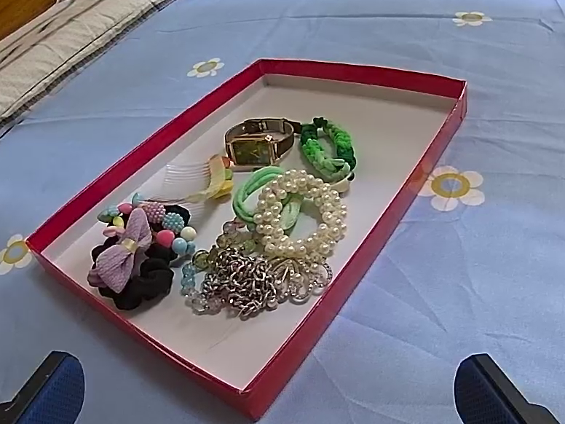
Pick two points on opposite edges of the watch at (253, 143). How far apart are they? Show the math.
Actual size ≈ 5.7 cm
Opposite edges: (225, 150), (299, 132)
Apparent size = sqrt((299 - 225)^2 + (150 - 132)^2) = 76 px
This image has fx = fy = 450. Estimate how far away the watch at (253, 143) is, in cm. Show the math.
Distance = focal length * actual size / apparent size = 450 * 5.7 / 76 = 33.8 cm
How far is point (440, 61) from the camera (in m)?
0.39
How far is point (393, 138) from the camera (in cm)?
32.0
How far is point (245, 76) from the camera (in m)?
0.42
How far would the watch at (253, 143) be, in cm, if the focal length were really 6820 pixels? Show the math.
Distance = focal length * actual size / apparent size = 6820 * 5.7 / 76 = 511.5 cm
